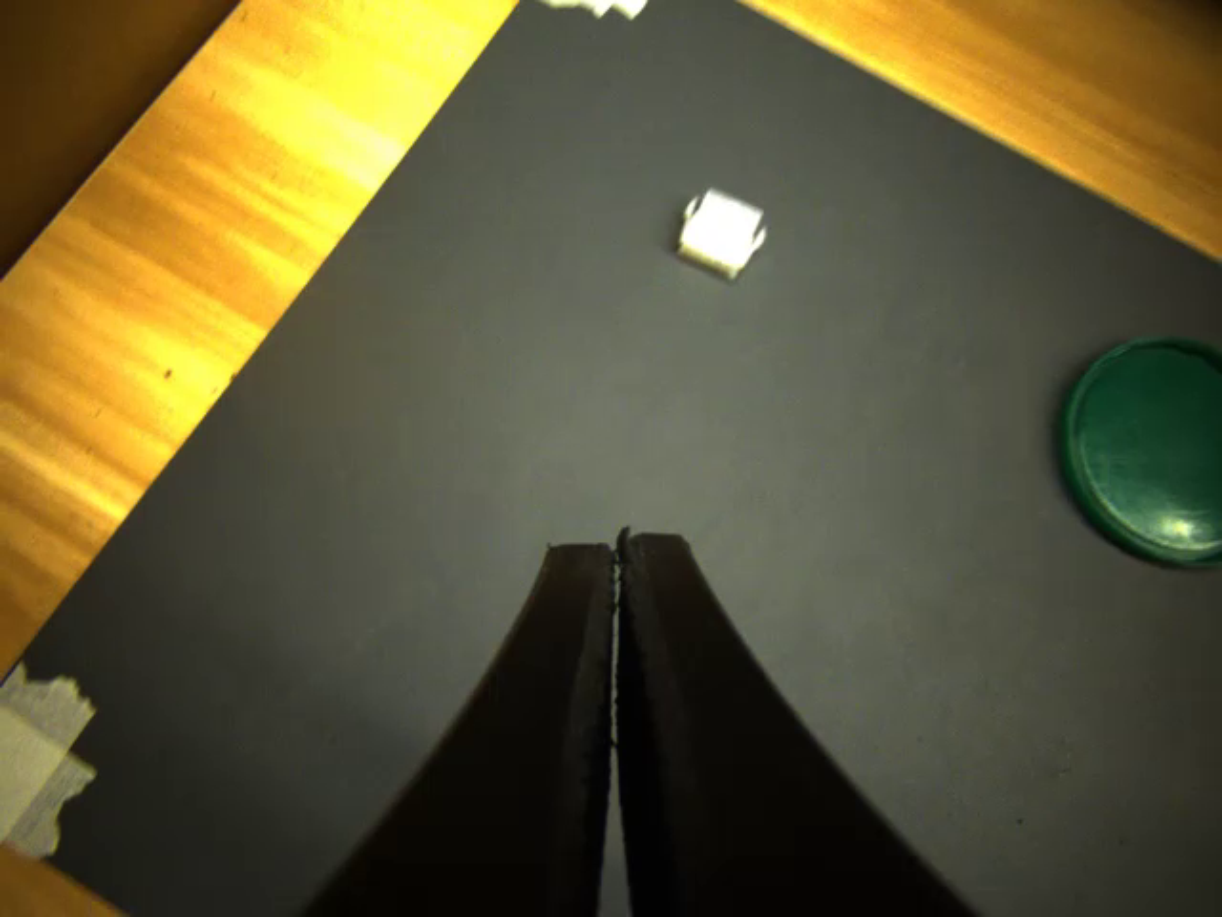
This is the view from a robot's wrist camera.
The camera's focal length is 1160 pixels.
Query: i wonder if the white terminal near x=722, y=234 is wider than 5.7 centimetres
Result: no
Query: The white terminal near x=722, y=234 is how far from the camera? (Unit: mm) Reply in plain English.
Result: Measured from the camera, the white terminal near x=722, y=234 is 360 millimetres away.
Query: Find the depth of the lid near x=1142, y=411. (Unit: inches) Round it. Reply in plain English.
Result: The range from the camera to the lid near x=1142, y=411 is 15 inches.
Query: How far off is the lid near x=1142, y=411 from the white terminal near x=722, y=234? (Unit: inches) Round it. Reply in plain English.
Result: The 3D distance between the white terminal near x=722, y=234 and the lid near x=1142, y=411 comes to 6 inches.
